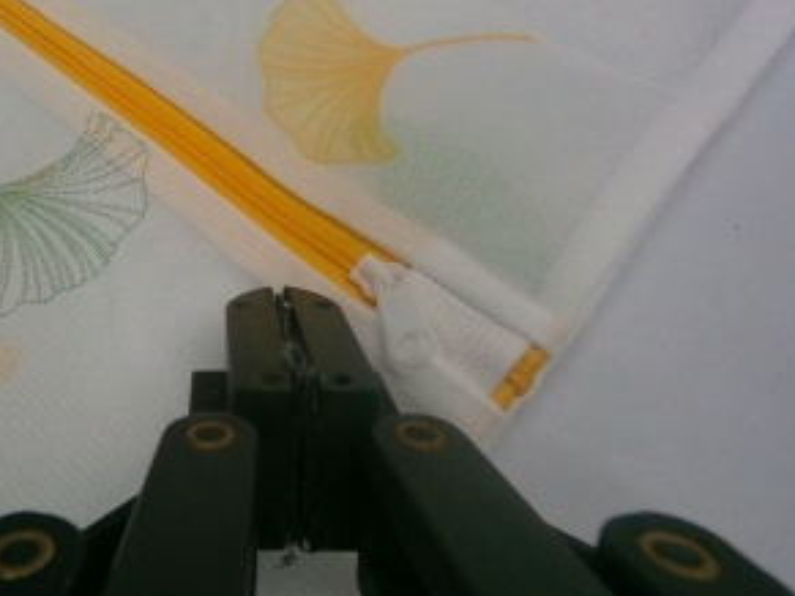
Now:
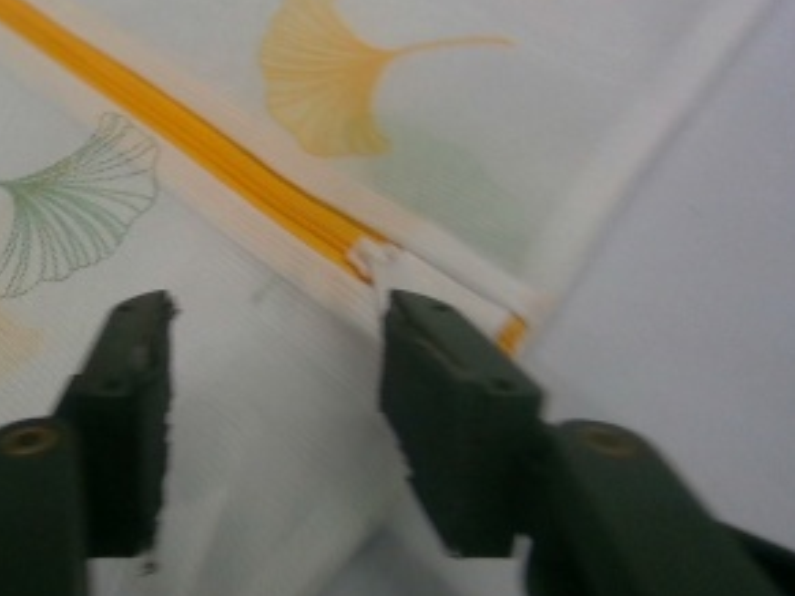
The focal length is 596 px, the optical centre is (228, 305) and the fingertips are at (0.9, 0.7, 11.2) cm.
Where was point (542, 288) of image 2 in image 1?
[563, 313]
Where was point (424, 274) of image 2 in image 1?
[434, 296]
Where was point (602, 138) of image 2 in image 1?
[633, 144]
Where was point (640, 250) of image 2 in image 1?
[674, 271]
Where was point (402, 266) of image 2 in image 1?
[410, 287]
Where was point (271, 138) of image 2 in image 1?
[271, 142]
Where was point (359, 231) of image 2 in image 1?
[364, 247]
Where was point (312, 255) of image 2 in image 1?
[313, 275]
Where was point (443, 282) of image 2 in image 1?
[454, 306]
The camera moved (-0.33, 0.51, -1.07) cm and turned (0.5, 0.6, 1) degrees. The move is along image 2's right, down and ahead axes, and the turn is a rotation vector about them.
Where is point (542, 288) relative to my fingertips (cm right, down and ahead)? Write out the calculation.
Match in image 1: (563, 313)
Lens distortion: small
With the camera's turn undone = (563, 313) rotated by (-0.5, -0.6, -1) degrees = (555, 312)
Shift in y = 312 − 288 = 24 px
Pixels from centre = 312 − 305 = 7 px
Depth = (focal length × move down − pixels from centre × move ahead) / shift = (596 × 0.51 − 7 × (-1.07)) / 24 = (303.96 − (-7.49)) / 24 = 311.45 / 24 = 13.0 cm
Right of the camera = (x − centre x) × depth / focal length = (542 − 228) × 13.0 / 596 = 6.8 cm
Down from the camera = (y − centre y) × depth / focal length = (288 − 305) × 13.0 / 596 = -0.4 cm
From the fingertips = (right, down, depth) − fingertips = (6.8, -0.4, 13.0) − (0.9, 0.7, 11.2) = (5.9, -1.1, 1.8) cm
Between the fingers? no
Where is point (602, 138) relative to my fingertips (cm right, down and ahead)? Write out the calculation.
Match in image 1: (633, 144)
Lens distortion: small, but the shift is too small to rely on once the turn is undone
Estimated depth ≈ 13.5 cm
Right of the camera = (x − centre x) × depth / focal length = (602 − 228) × 13.5 / 596 = 8.5 cm
Down from the camera = (y − centre y) × depth / focal length = (138 − 305) × 13.5 / 596 = -3.8 cm
From the fingertips = (right, down, depth) − fingertips = (8.5, -3.8, 13.5) − (0.9, 0.7, 11.2) = (7.6, -4.5, 2.3) cm
Between the fingers? no
